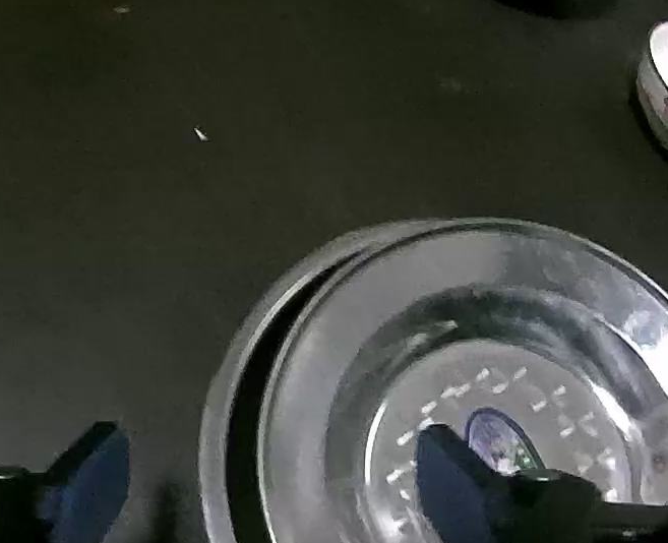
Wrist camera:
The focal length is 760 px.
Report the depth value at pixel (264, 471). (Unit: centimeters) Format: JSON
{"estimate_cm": 18.9}

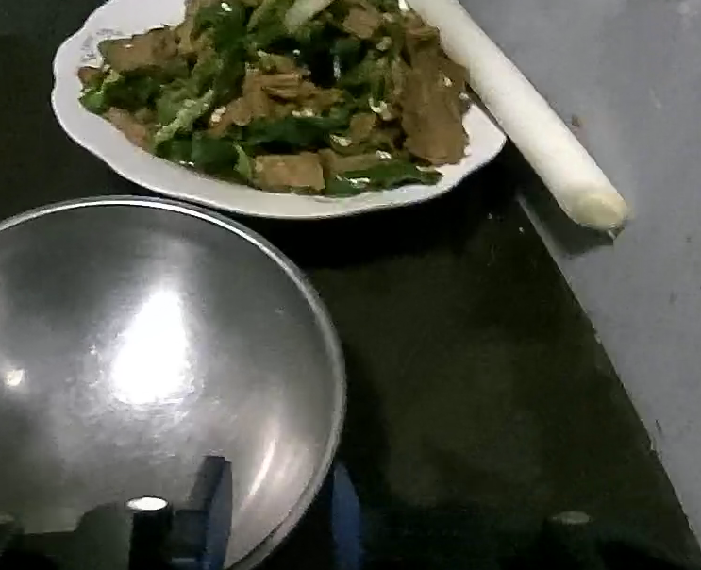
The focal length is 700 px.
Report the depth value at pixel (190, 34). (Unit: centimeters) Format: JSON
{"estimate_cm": 26.9}

